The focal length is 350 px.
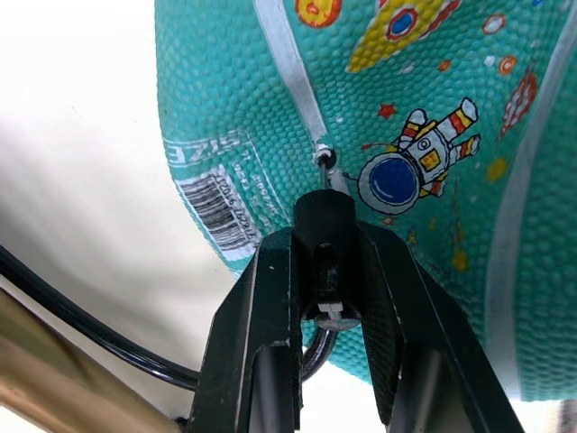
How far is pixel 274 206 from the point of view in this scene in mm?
101

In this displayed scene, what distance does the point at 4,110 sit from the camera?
0.423 ft

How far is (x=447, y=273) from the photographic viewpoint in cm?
8.8

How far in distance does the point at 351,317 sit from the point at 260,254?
2.7cm

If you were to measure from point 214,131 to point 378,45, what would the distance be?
0.144 ft

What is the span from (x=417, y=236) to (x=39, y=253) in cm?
14.7

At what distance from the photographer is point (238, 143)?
9.2cm

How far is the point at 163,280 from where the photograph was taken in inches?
6.52

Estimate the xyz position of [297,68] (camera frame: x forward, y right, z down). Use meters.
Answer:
(0.081, 0.002, -0.033)

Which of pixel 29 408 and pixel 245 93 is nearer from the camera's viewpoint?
pixel 245 93

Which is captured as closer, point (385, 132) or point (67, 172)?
point (385, 132)

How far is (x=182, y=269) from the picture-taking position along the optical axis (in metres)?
0.168

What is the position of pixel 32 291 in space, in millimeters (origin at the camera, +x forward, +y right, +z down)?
(144, -106, 33)

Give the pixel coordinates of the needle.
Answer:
[325,174]

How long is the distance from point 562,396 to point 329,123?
0.272 feet

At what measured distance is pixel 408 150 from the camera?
98 mm

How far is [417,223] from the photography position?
0.339ft

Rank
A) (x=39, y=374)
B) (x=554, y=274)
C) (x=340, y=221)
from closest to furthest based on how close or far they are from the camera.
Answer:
(x=554, y=274) → (x=340, y=221) → (x=39, y=374)
